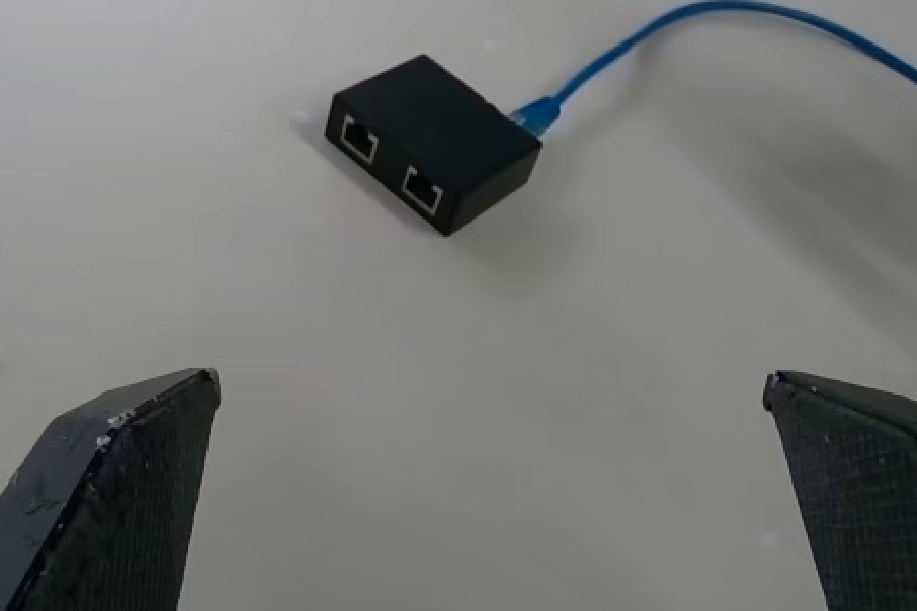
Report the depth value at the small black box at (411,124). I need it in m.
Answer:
0.230 m
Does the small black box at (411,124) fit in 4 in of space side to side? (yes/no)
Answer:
yes
